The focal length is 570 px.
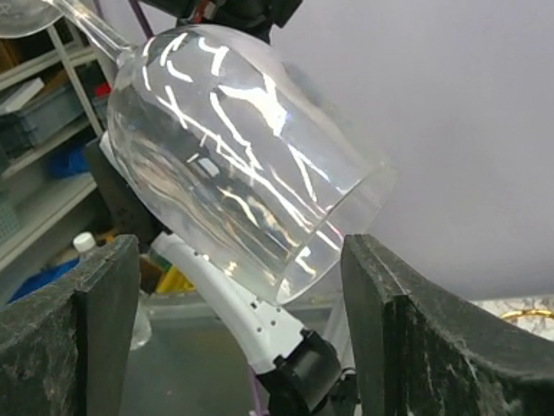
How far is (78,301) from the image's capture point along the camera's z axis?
9.9cm

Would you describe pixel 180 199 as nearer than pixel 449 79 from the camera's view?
Yes

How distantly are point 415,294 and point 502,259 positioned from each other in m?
0.797

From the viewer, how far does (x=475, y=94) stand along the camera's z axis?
723 mm

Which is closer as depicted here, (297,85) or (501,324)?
(501,324)

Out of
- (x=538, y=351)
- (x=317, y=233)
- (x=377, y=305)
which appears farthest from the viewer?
(x=317, y=233)

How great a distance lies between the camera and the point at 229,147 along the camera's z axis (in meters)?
0.154

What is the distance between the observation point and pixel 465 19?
2.230ft

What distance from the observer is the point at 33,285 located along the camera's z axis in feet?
8.512

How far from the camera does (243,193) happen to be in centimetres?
15.4

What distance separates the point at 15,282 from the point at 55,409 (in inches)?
111.40

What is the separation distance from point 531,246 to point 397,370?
31.13 inches

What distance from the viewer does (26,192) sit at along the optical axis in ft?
8.729

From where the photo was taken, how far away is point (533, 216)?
2.574ft

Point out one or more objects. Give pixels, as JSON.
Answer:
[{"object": "wine glass", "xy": [236, 176]}]

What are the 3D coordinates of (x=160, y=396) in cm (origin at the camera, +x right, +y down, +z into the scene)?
(-18.0, 29.0, 88.9)

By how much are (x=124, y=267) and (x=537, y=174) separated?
732mm

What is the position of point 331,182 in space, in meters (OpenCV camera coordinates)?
(0.015, -0.007, 0.152)
